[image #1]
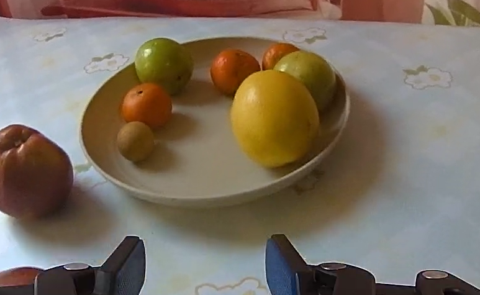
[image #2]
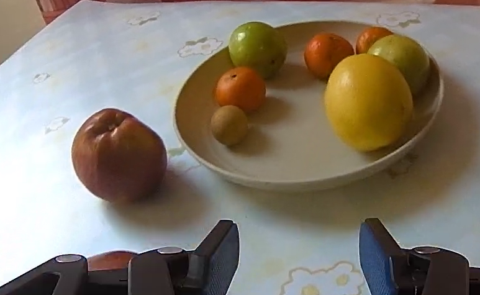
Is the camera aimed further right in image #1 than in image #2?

Yes

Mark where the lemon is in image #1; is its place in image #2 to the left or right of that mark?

Right

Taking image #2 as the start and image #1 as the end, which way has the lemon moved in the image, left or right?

Left

